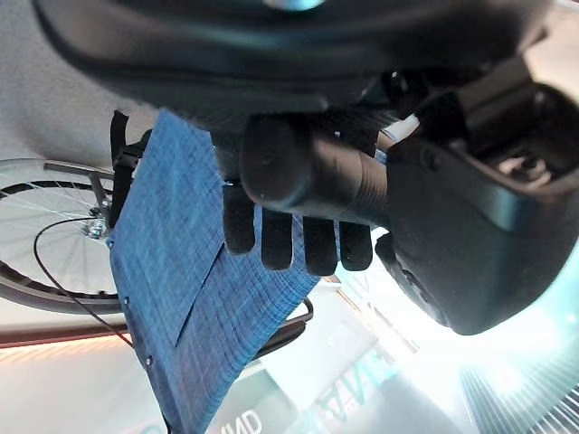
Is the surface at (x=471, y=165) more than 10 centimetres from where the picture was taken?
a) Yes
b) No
b
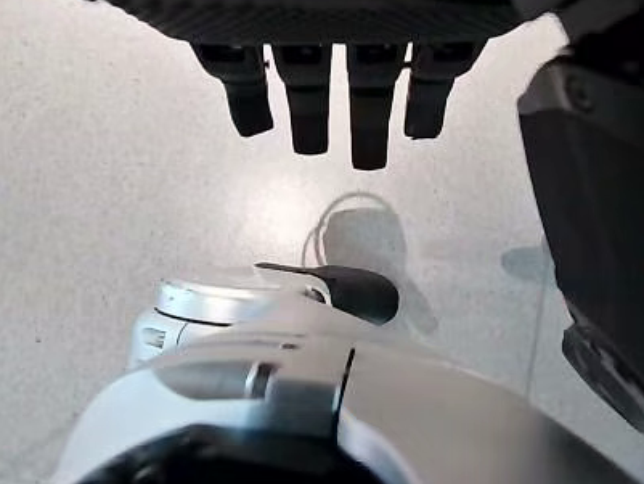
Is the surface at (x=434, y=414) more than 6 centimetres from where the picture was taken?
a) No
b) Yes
b
